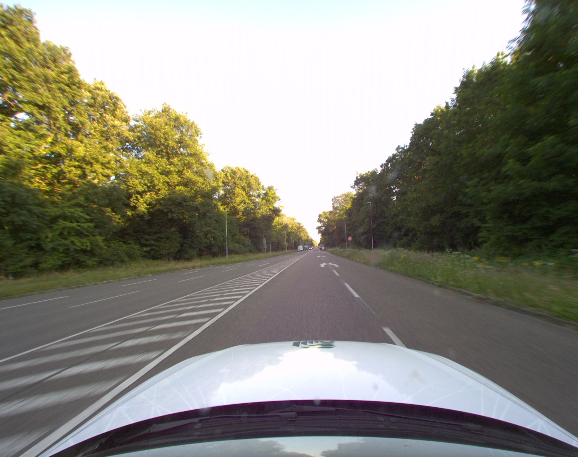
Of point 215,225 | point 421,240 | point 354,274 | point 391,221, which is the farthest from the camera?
point 215,225

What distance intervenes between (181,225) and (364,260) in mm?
27808

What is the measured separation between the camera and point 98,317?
7.01 metres

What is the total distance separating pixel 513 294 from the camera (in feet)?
19.1

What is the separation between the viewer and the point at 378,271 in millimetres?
15454

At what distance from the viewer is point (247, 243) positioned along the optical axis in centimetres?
5772

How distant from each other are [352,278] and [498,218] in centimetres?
941

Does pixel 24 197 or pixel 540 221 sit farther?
pixel 24 197

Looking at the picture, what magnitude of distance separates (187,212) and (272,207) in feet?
114

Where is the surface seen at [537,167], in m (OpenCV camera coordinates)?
(10.49, -2.56, 10.15)

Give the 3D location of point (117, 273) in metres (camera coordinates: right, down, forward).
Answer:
(-13.48, 3.56, 21.43)

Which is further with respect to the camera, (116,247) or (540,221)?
(116,247)

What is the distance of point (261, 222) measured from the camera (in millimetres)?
61174

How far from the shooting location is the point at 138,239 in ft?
108

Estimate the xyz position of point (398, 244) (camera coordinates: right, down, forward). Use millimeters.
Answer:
(13605, 1975, 30661)

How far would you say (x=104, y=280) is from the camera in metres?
18.8

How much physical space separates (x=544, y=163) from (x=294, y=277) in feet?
39.3

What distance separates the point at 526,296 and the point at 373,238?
40.1m

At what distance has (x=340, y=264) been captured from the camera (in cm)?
2265

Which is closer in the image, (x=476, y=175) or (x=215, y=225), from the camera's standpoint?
(x=476, y=175)

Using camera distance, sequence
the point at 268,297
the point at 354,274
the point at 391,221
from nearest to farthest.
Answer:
the point at 268,297 → the point at 354,274 → the point at 391,221

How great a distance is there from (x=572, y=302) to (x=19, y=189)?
91.8ft

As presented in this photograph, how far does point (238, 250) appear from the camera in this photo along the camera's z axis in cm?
5190
